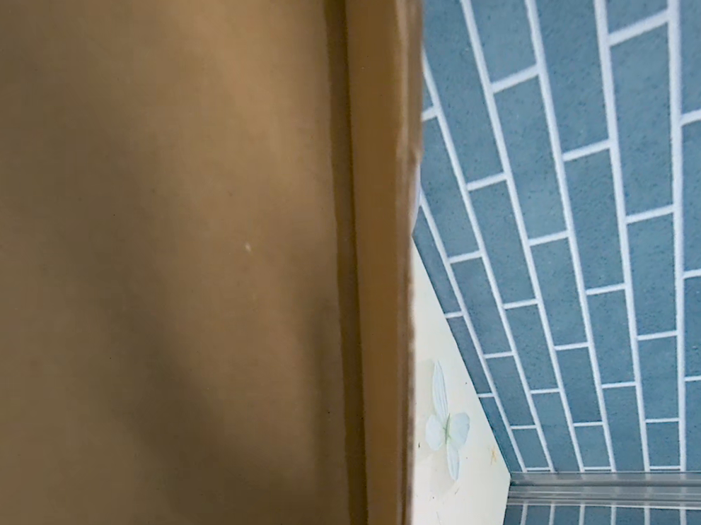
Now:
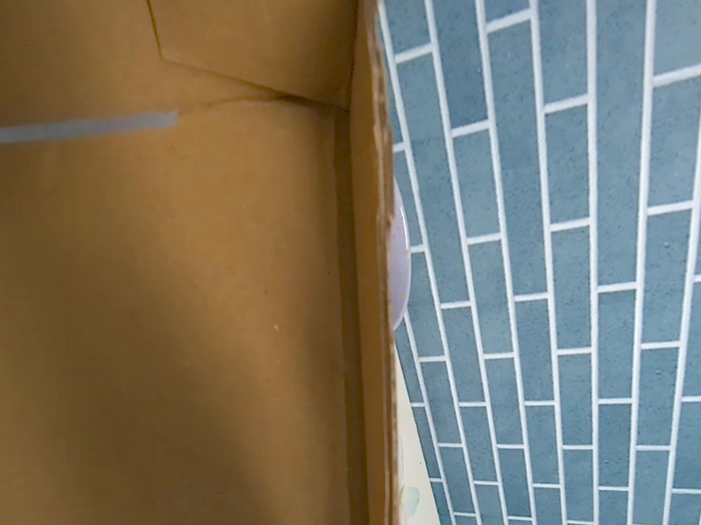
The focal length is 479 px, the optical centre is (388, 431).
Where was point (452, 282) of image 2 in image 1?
[478, 151]
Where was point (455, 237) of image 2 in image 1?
[475, 86]
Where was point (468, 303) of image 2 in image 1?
[502, 176]
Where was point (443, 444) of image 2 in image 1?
[490, 354]
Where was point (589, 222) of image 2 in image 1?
[668, 16]
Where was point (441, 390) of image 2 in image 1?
[479, 293]
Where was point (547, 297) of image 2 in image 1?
[608, 146]
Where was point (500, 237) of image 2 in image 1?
[537, 72]
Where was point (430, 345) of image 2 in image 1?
[460, 240]
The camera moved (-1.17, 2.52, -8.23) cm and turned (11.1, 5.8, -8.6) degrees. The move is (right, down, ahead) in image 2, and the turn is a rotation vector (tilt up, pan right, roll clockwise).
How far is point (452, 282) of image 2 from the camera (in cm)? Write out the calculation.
In image 1: (478, 151)
Lens distortion: small, but non-square pixels can throw off triangulation
Estimated depth ≈ 53.0 cm
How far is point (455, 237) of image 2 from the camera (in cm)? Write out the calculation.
In image 1: (475, 86)
Lens distortion: small, but non-square pixels can throw off triangulation
Estimated depth ≈ 50.5 cm
